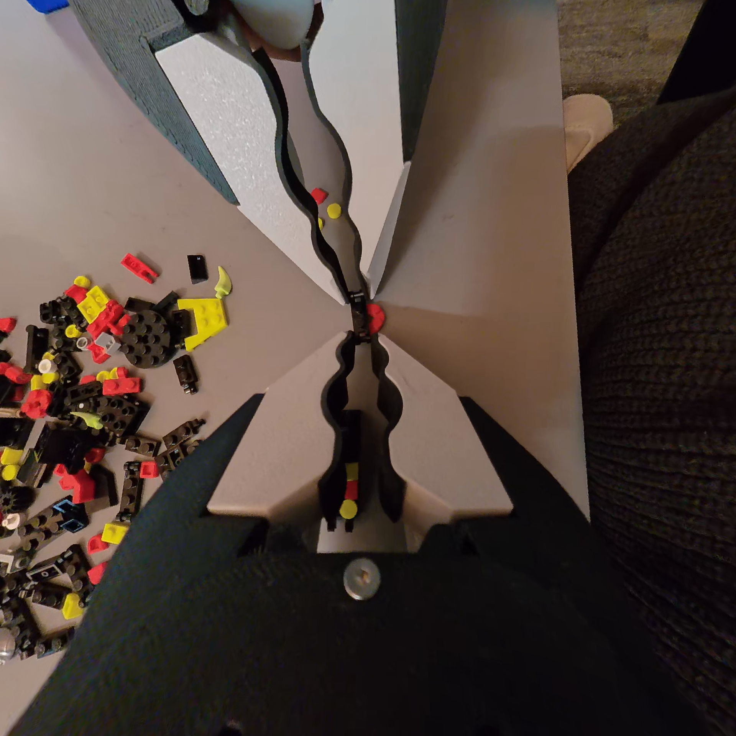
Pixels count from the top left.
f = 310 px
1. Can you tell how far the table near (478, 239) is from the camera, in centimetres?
16.5 centimetres
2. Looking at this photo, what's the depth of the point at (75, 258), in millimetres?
191 millimetres
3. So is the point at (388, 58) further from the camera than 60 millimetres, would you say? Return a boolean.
true
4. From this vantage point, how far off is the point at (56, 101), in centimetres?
21.8 centimetres
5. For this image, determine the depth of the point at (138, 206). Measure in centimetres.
19.3 centimetres
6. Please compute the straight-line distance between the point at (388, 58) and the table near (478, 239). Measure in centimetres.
9.8 centimetres
